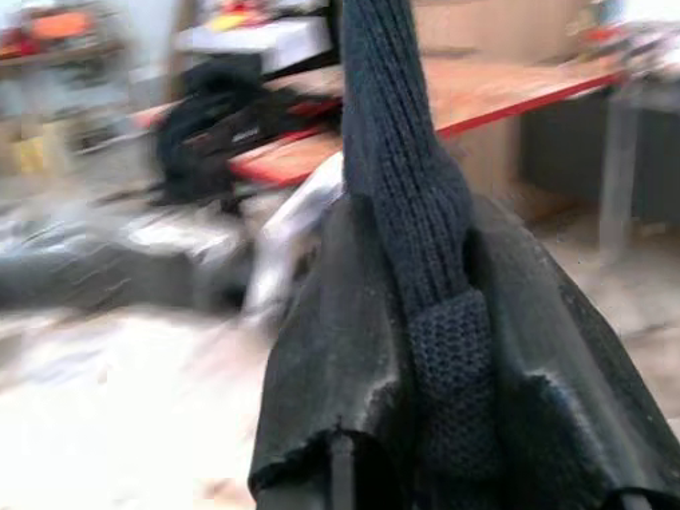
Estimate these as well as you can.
Give the depth of the spot at pixel <441, 392> relative to the camera. Use a full sentence. The z-distance from the camera to the spot at pixel <441, 392> is 6.0cm.
Check which of the spot at pixel <303, 131> and the spot at pixel <427, 185> is farther from the camera. Use a full sentence. Out of the spot at pixel <303, 131> and the spot at pixel <427, 185>, the one further from the camera is the spot at pixel <303, 131>.
What's the camera's distance to the spot at pixel <418, 360>? Use a full sentence. The distance between the lens and the spot at pixel <418, 360> is 6.0cm.
From the camera, how far is the spot at pixel <419, 245>? Use a full sentence. The distance from the camera to the spot at pixel <419, 245> comes out to 6.4cm.
